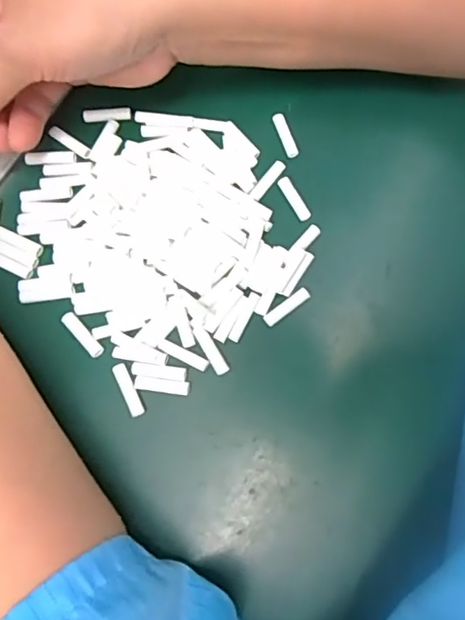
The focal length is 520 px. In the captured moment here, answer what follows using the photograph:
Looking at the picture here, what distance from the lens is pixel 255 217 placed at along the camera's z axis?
23.6 cm

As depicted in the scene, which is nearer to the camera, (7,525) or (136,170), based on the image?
(7,525)

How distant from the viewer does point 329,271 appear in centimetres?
23.3

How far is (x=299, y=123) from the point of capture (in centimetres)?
24.8

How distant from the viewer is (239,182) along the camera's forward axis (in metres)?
0.242

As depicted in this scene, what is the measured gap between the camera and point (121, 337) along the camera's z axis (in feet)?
0.763

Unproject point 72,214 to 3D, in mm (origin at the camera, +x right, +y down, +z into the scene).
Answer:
(-73, -45, 245)

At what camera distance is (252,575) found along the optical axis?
214 millimetres

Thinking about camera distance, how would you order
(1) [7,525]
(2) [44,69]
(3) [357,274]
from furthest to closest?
1. (3) [357,274]
2. (2) [44,69]
3. (1) [7,525]

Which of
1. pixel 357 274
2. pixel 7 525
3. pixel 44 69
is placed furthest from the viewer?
pixel 357 274

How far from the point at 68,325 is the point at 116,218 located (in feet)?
0.169

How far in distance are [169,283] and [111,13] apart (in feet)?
0.358

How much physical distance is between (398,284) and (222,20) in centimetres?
13.7

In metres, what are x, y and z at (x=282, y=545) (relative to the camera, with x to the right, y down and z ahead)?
(0.021, 0.093, 0.215)

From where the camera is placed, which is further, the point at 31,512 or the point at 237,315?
the point at 237,315

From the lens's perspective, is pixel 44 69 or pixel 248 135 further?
pixel 248 135

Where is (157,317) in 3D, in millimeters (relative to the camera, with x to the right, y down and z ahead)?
(-32, 2, 232)

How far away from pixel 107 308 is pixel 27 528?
0.311 feet

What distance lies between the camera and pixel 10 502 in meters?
0.171

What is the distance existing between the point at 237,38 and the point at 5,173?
0.128 meters

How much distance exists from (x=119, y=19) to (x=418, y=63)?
0.446 ft

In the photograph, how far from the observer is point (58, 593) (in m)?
0.163

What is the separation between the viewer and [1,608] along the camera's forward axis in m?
0.158
